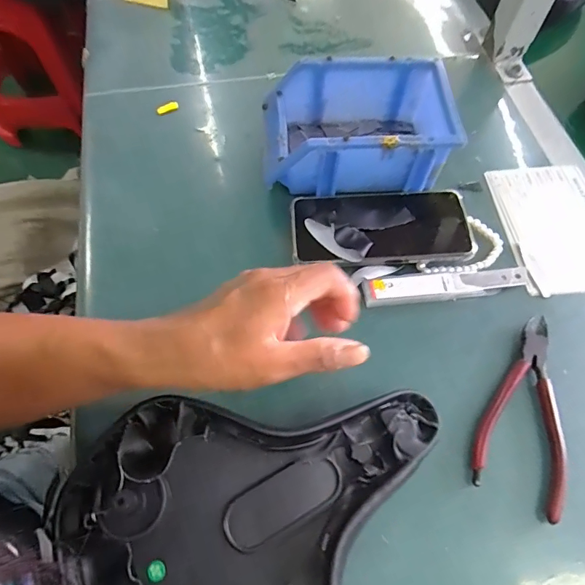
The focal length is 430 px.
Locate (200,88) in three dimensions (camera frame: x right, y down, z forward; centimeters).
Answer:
(-11.1, -24.7, 51.4)

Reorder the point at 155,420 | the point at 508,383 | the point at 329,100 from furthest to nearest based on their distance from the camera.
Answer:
the point at 329,100 > the point at 508,383 > the point at 155,420

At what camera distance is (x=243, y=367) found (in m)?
0.234

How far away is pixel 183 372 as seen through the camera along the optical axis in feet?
0.764

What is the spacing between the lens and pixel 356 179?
41.3 cm

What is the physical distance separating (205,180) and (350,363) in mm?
316

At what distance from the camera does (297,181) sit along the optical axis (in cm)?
41.8

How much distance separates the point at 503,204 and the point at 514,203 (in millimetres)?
11

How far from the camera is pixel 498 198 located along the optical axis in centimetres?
44.3

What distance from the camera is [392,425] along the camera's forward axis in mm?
291

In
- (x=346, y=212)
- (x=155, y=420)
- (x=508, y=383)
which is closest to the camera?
(x=155, y=420)

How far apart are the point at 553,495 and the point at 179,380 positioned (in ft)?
0.917

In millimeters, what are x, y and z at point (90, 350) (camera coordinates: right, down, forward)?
(-115, 33, 242)

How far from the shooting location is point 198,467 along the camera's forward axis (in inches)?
10.43

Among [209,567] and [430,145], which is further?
[430,145]

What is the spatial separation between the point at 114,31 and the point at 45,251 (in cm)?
48.3

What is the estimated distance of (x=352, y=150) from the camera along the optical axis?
0.377m

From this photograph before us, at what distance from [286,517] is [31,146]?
1.788 meters

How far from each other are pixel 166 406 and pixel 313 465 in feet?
0.329

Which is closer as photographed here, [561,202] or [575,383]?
[575,383]

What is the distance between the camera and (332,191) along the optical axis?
1.376 ft

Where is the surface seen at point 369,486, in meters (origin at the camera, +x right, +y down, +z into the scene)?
(0.049, 0.123, 0.271)

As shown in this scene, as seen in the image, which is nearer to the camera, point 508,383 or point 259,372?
point 259,372
